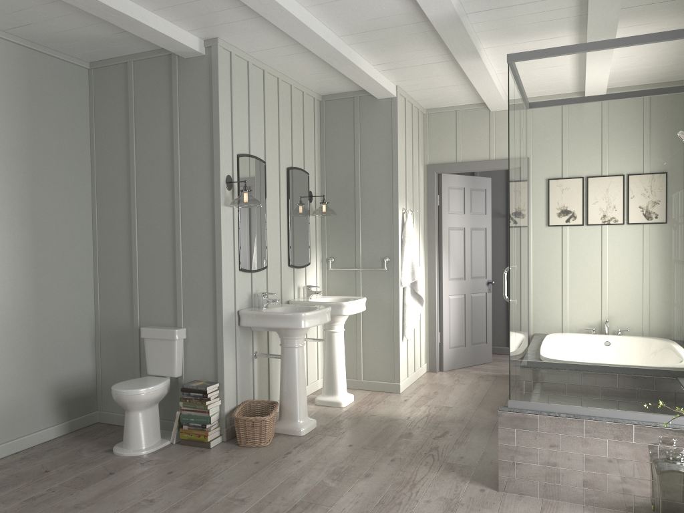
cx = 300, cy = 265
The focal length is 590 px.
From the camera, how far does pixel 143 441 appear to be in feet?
12.9

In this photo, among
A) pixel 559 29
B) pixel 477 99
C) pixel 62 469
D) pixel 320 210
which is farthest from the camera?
pixel 477 99

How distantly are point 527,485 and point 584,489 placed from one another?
0.91 feet

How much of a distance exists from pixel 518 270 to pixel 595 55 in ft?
3.76

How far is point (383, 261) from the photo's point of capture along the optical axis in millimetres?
5419

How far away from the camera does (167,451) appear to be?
12.9 ft

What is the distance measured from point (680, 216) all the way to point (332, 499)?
2247 millimetres

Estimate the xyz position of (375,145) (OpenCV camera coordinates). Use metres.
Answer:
(0.68, -1.10, 5.41)

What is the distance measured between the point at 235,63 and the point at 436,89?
212cm

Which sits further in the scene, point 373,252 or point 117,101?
point 373,252

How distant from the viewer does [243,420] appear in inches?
156

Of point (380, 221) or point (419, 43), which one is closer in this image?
point (419, 43)

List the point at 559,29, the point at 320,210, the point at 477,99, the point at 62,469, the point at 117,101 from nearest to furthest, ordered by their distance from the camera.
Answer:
the point at 62,469 → the point at 559,29 → the point at 117,101 → the point at 320,210 → the point at 477,99

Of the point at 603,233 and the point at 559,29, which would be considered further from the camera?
the point at 559,29

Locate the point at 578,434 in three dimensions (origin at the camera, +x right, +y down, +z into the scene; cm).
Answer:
(143, 87, 303)

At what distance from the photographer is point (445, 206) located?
6250mm

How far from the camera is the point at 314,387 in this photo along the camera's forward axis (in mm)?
5465

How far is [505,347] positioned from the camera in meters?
7.22

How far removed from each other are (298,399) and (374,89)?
267cm

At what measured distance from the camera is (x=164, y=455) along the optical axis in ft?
12.7

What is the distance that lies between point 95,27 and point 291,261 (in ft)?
7.55

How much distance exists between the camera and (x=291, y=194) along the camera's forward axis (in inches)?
198

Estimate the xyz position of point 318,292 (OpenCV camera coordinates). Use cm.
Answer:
(15, 24, 512)
